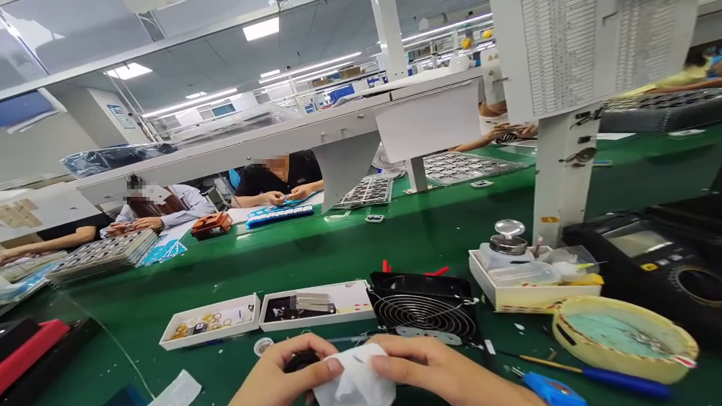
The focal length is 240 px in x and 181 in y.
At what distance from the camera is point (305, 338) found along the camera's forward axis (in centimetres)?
27.3

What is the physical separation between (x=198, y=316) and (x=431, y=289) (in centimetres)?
43.5

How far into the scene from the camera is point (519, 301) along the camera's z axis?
397 millimetres

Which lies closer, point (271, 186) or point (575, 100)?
point (575, 100)

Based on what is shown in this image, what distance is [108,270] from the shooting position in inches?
26.82

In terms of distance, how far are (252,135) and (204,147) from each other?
7.3cm

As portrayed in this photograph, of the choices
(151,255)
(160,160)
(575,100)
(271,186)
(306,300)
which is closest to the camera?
(160,160)

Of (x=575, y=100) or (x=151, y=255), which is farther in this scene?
(x=151, y=255)

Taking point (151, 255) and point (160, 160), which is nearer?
point (160, 160)

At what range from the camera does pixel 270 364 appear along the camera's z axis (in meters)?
0.240

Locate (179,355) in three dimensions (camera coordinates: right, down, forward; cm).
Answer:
(-31.6, 36.2, 36.5)

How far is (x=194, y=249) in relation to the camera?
0.951 metres

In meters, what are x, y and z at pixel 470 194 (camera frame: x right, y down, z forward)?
(0.333, -0.041, 0.909)

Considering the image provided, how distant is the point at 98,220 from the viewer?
107.2 cm

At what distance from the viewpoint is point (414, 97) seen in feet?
1.117

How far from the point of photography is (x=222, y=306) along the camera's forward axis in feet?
1.390

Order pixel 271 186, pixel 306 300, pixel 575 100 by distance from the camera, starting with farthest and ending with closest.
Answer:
1. pixel 271 186
2. pixel 306 300
3. pixel 575 100

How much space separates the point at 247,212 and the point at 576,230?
3.145 ft

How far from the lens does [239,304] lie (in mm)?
430

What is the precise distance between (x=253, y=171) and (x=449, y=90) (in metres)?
0.947

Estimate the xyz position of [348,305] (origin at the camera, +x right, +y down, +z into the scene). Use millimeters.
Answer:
(-26, 242, 446)

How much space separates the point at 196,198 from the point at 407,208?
3.486ft

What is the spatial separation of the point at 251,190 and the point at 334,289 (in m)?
0.846
